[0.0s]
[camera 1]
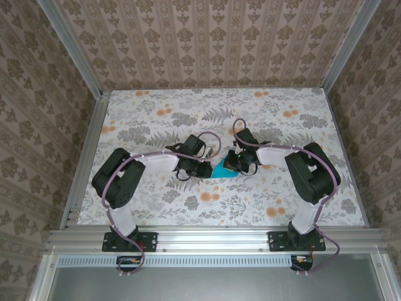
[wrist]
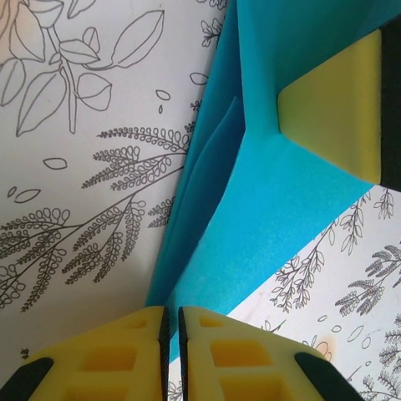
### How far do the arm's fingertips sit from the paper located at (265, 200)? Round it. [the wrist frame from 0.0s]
Roughly 5 cm

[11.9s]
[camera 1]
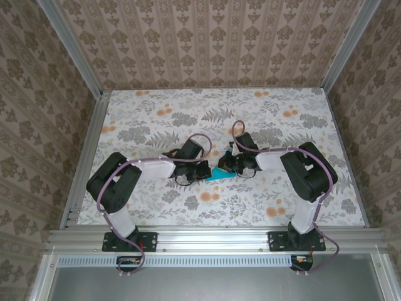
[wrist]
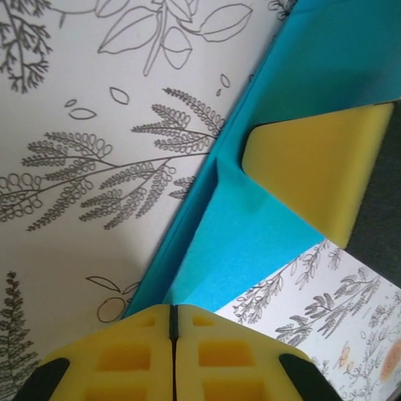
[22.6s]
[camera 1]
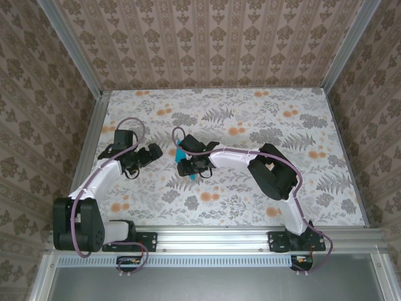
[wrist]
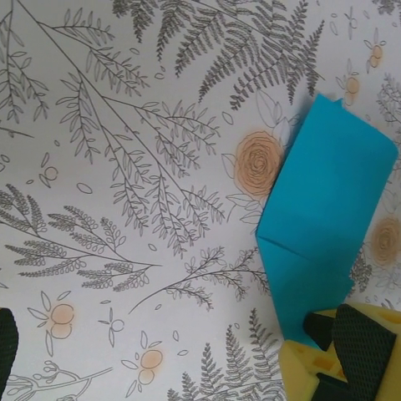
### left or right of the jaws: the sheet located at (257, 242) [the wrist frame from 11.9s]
Right

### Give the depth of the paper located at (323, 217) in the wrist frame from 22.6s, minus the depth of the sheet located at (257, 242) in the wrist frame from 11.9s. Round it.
10 cm

